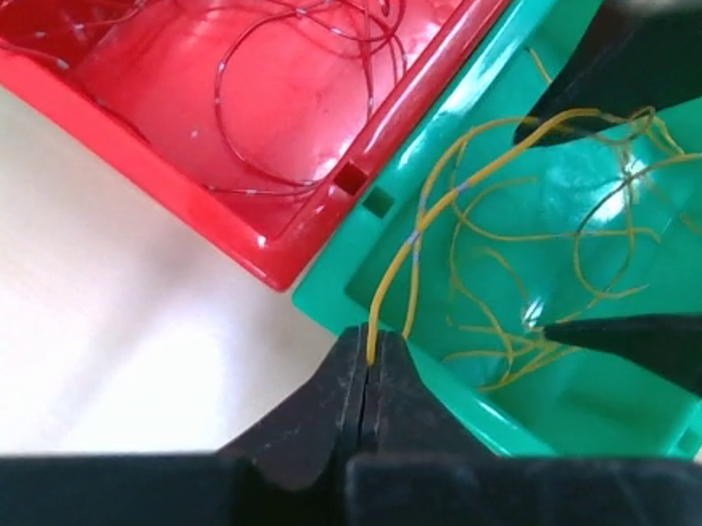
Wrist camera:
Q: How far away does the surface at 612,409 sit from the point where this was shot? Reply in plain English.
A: From the viewpoint of this photo, the surface at 612,409 is 21 centimeters away.
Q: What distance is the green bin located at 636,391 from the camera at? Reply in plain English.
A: The image puts the green bin located at 636,391 at a depth of 20 centimeters.
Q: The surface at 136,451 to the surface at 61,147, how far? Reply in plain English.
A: The surface at 61,147 lies at a distance from the surface at 136,451 of about 11 centimeters.
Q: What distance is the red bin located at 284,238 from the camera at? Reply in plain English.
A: In this image, the depth of the red bin located at 284,238 is roughly 16 centimeters.
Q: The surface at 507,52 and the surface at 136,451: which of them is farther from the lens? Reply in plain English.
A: Out of the surface at 507,52 and the surface at 136,451, the one further from the camera is the surface at 136,451.
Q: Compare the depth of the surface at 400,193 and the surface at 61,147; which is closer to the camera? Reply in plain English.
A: Checking the surface at 400,193 against the surface at 61,147, the one with less depth is the surface at 400,193.
